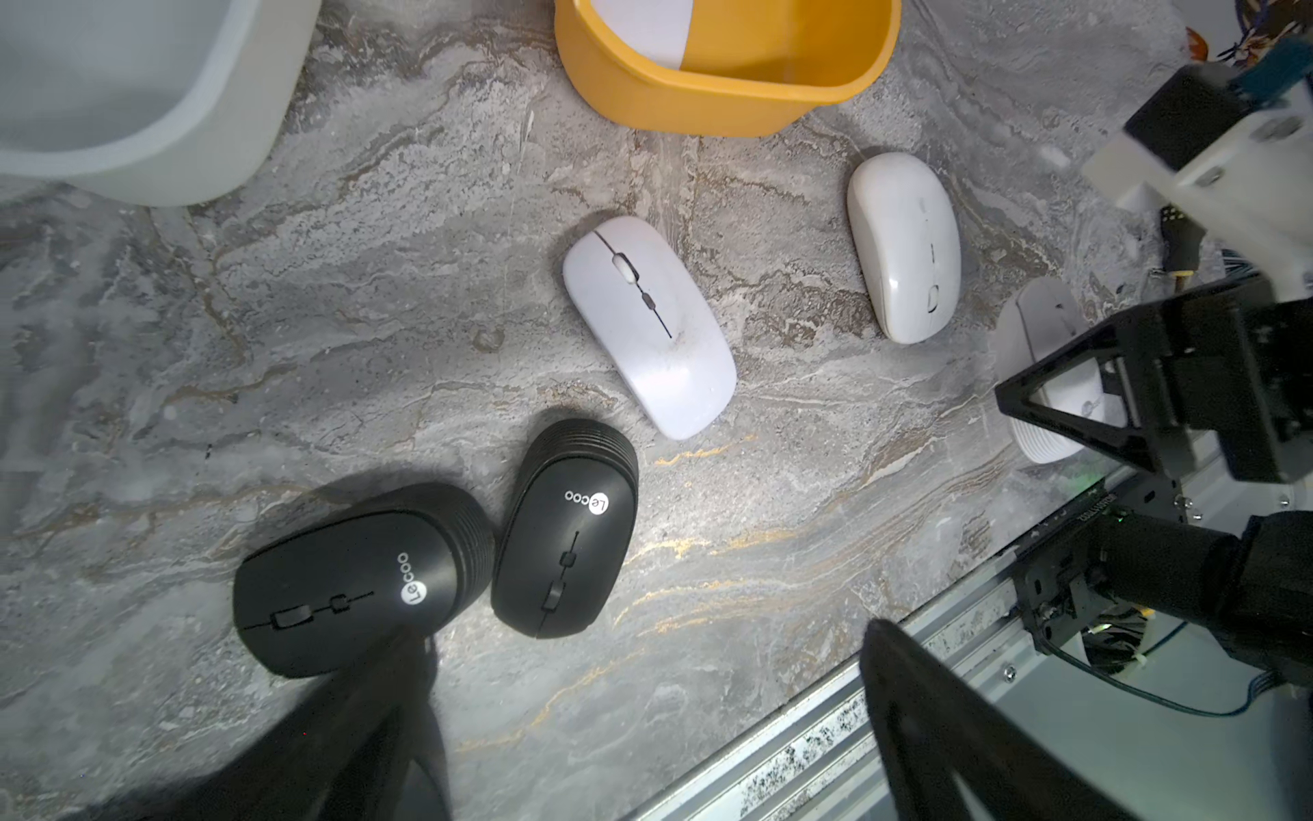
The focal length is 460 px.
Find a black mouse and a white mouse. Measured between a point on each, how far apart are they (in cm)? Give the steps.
Black mouse: pixel (567, 534), depth ≈ 20.4 cm
White mouse: pixel (636, 295), depth ≈ 21.9 cm
Difference in the image plane ≈ 10.7 cm
Depth difference = 21.9 − 20.4 = 1.5 cm
Straight-line distance = √(difference in the image plane² + depth difference²) = √(10.7² + 1.5²) = 10.8 cm
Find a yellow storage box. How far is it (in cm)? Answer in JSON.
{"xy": [777, 58], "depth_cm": 26.8}
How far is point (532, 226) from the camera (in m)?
0.226
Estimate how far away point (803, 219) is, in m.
0.277
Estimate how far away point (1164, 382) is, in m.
0.203
